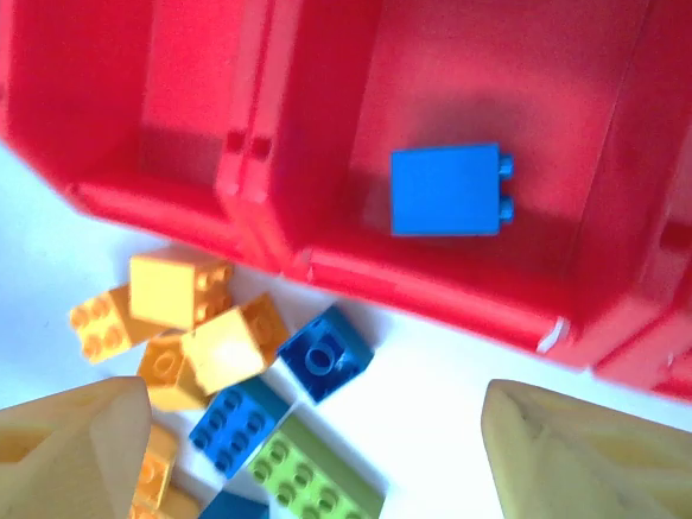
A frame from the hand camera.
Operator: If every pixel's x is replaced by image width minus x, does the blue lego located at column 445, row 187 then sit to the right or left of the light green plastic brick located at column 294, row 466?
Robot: left
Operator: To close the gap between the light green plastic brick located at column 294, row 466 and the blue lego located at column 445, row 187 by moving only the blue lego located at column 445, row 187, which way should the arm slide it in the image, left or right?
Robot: left
